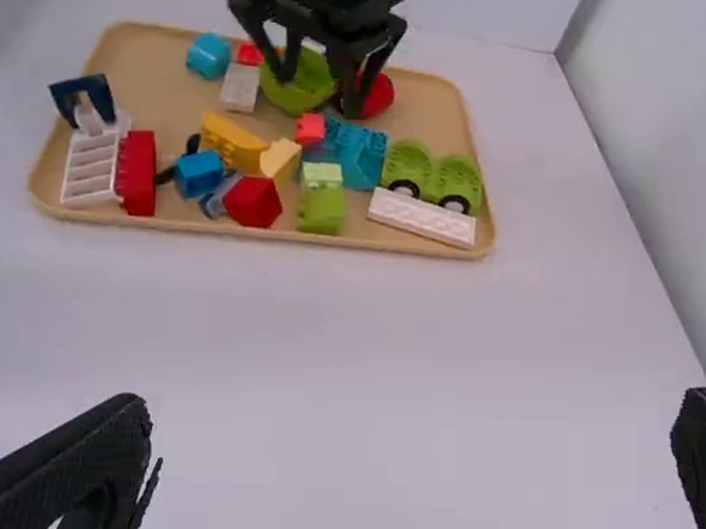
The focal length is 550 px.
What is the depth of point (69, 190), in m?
0.401
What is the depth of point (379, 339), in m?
0.411
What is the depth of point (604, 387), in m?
0.439
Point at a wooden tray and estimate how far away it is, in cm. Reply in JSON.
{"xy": [165, 100], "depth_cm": 51.3}
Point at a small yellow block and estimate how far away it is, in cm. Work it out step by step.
Position in the image: (280, 158)
Opposite edges: (268, 148), (294, 173)
Apparent size = sqrt((294 - 268)**2 + (173 - 148)**2) = 36 px
Physical size ~ 3.1 cm
Distance = focal length * physical size / apparent size = 550 * 3.1 / 36 = 47.4 cm
